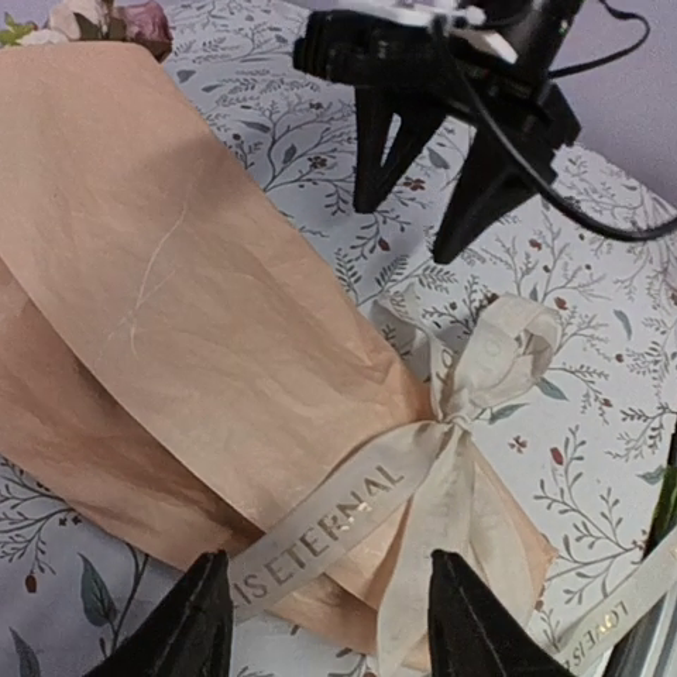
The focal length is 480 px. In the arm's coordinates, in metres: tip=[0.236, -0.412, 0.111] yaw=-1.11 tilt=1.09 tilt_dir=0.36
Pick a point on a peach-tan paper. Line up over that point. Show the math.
Peach-tan paper: pixel (99, 292)
Where the gripper would land: (287, 602)
Error right in the image ≈ -0.081 m
Error up in the image ≈ 0.097 m
Image right, in the arm's axes = (cos(yaw), sin(yaw)) = (cos(-1.11), sin(-1.11)) = (0.445, -0.896)
Image up, in the arm's axes = (-sin(yaw), cos(yaw)) = (0.896, 0.445)
Move = error right × image right + error up × image up = -0.081 × (0.445, -0.896) + 0.097 × (0.896, 0.445) = (0.051, 0.116) m
Goal = tip + move = (0.236, -0.412) + (0.051, 0.116) = (0.287, -0.296) m
Length of the move = √(0.051² + 0.116²) = 0.127 m
Lined up before the move (within 0.02 m)? 0.127 ≥ 0.02, so no
